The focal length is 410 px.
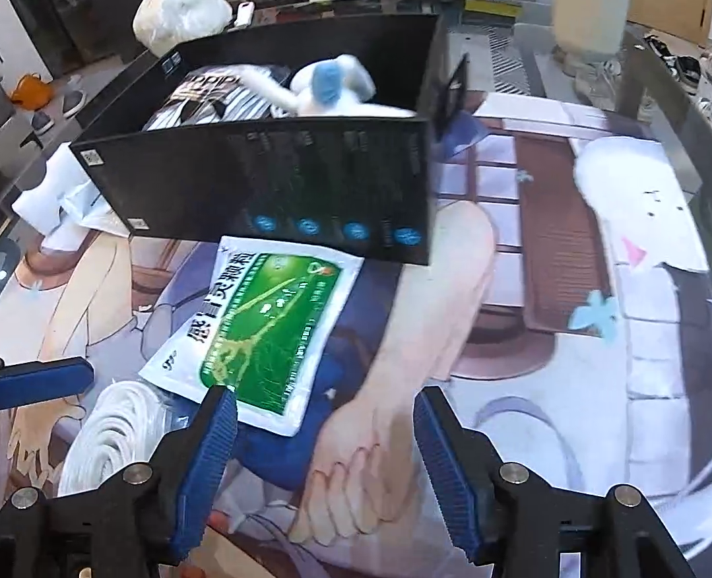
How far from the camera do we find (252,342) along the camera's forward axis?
0.153 m

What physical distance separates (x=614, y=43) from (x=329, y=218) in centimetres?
32.9

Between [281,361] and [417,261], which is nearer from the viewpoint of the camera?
[281,361]

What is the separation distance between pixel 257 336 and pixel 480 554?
115mm

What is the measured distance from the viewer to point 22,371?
12.4cm

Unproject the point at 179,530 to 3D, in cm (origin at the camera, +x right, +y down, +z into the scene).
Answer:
(-3.3, 4.6, 6.2)

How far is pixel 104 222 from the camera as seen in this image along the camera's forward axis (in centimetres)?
22.0

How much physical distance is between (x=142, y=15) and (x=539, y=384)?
551 millimetres

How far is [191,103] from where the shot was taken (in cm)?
19.0

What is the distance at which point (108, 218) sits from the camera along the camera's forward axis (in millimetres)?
222

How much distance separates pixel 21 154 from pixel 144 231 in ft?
6.192

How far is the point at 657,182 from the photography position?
18.9 cm

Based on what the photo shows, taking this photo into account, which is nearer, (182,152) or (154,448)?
(154,448)

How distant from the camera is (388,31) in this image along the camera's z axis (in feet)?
0.617

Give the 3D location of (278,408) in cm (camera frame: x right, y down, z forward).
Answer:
(-2.8, 4.4, 14.2)

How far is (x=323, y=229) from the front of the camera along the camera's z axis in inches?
6.73

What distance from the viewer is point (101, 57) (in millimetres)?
1873

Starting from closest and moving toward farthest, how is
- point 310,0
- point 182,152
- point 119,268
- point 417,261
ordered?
point 182,152 < point 417,261 < point 119,268 < point 310,0

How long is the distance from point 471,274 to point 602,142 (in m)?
0.145

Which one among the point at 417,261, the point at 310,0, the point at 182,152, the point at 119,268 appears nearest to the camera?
the point at 182,152

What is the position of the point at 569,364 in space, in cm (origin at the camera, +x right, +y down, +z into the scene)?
(8.4, 2.9, 14.1)

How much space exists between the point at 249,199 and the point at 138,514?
13.2 cm

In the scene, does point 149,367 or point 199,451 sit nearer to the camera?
point 199,451
